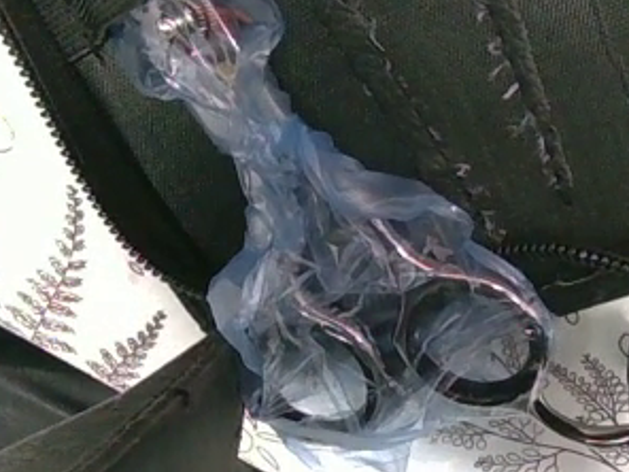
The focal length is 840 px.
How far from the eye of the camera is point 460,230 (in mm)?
129

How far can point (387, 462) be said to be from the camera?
5.79 inches

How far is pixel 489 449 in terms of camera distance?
0.16 m

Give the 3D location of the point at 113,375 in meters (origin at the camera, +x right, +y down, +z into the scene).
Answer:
(-0.039, 0.028, 0.174)

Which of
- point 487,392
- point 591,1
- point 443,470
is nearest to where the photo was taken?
point 591,1

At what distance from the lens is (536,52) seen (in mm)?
122

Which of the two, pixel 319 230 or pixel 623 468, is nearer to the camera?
pixel 319 230

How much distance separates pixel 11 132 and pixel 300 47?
5.7 centimetres

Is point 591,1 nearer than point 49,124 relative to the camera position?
Yes

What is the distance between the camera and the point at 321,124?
0.442 feet

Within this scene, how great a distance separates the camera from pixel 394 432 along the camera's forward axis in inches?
5.32

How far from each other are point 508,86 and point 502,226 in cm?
2.4

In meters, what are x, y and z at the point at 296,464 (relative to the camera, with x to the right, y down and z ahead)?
(-0.003, 0.047, 0.174)

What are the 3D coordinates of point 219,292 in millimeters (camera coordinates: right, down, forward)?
(-14, 9, 132)

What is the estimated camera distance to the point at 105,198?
0.15 metres

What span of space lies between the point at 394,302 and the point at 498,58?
40 millimetres

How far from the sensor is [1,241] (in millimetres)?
165

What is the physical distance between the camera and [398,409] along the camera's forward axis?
13.3 cm

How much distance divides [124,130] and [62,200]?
0.02m

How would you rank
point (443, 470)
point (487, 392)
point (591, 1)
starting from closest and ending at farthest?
point (591, 1) < point (487, 392) < point (443, 470)

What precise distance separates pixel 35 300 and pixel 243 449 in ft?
0.16

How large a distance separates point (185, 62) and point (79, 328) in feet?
0.22

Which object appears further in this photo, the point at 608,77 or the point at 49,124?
the point at 49,124
